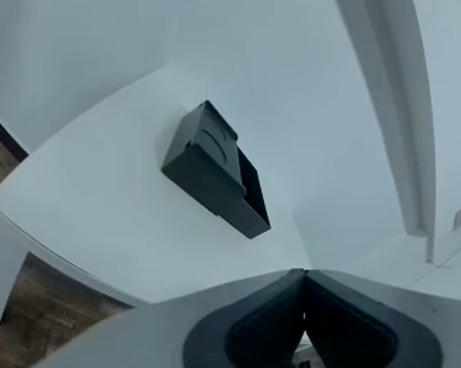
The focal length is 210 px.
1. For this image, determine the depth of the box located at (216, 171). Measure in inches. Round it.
approximately 14 inches
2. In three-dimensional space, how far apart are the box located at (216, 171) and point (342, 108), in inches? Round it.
approximately 22 inches
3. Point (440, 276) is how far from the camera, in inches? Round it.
approximately 47 inches
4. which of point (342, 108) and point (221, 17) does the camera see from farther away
point (342, 108)
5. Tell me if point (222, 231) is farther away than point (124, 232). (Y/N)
Y
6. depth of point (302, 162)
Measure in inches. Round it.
approximately 30 inches
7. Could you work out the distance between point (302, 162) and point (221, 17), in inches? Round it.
approximately 22 inches
